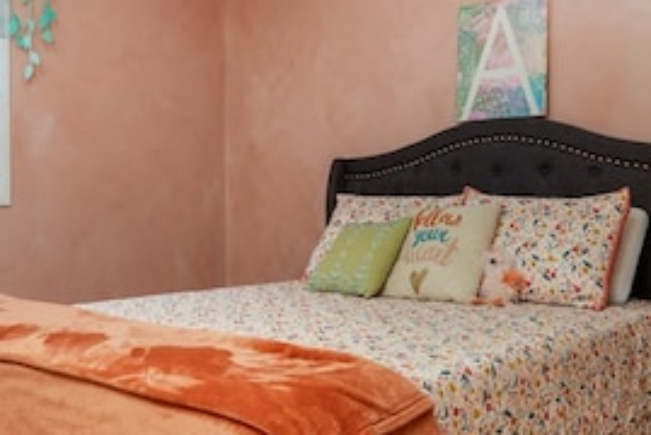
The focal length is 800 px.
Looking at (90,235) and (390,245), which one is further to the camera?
(90,235)

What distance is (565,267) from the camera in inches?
103

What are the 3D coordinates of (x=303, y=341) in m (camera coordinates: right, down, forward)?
(-0.05, 0.29, 1.88)

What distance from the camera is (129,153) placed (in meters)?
3.82

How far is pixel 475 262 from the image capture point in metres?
2.68

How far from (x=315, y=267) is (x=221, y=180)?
1.43 metres

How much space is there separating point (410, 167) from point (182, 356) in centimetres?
210

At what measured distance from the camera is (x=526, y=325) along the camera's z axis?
2.18m

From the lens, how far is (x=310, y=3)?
393 cm

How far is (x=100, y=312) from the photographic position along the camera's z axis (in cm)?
220

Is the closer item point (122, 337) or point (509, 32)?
point (122, 337)

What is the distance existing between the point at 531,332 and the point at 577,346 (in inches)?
4.7

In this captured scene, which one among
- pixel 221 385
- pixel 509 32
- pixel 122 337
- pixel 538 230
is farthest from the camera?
pixel 509 32

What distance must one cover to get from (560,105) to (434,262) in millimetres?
914

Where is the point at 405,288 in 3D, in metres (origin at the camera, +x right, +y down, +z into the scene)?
(0.27, 0.24, 2.72)

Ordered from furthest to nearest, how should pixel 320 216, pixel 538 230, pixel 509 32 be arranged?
pixel 320 216 → pixel 509 32 → pixel 538 230

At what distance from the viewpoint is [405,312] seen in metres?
2.38

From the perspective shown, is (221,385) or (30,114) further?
(30,114)

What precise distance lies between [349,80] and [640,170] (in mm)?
1446

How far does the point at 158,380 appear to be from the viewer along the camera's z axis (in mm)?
1404

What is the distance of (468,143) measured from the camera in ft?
10.8

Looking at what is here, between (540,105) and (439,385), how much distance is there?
75.4 inches

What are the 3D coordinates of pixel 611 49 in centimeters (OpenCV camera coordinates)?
(106, -62, 301)
